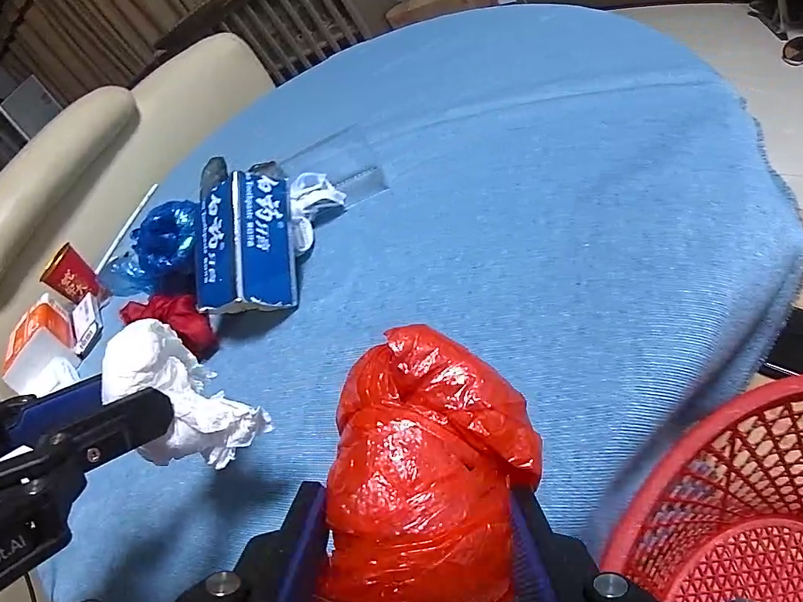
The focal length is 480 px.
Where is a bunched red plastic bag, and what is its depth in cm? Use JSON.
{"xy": [424, 472], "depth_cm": 10.6}
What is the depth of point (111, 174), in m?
0.681
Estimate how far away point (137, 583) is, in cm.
23.1
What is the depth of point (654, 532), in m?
0.200
